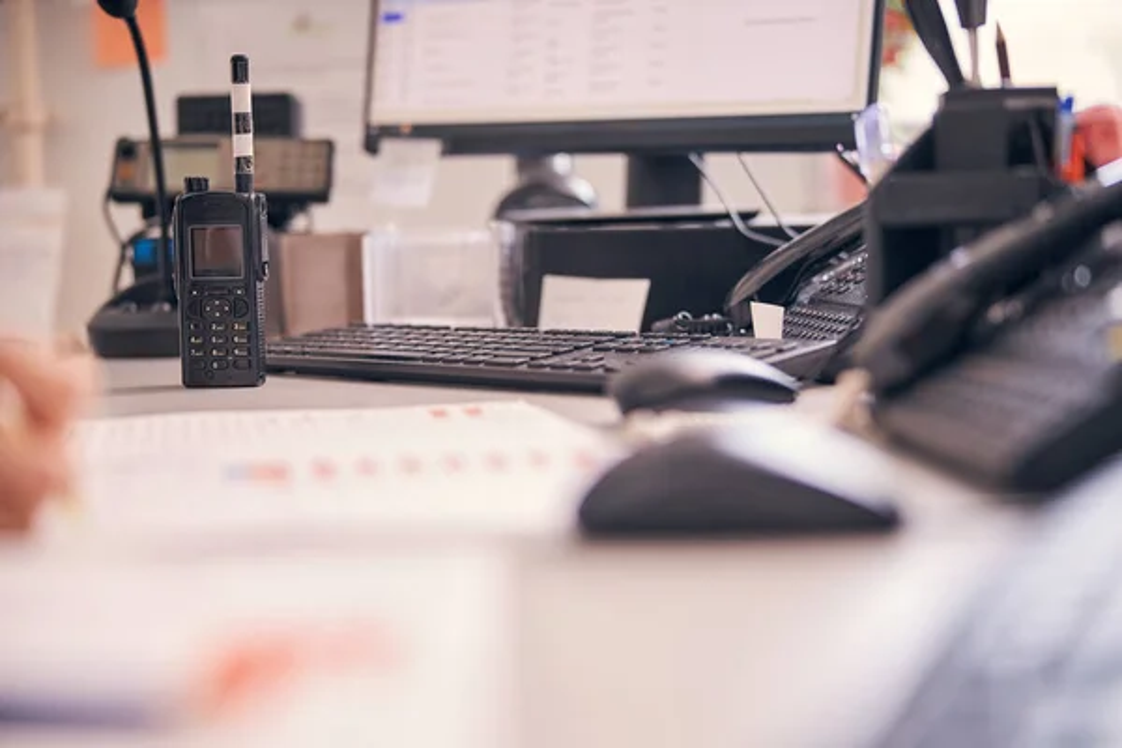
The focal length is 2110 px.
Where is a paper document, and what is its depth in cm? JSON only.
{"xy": [330, 475], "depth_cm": 98.7}
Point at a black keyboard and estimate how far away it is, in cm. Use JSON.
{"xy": [515, 354], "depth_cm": 137.9}
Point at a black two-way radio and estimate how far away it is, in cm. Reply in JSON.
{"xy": [225, 264], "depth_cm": 136.9}
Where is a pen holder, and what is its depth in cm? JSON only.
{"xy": [962, 180], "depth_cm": 114.5}
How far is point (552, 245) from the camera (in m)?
1.773
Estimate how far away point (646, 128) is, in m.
1.786
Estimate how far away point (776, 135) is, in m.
1.718
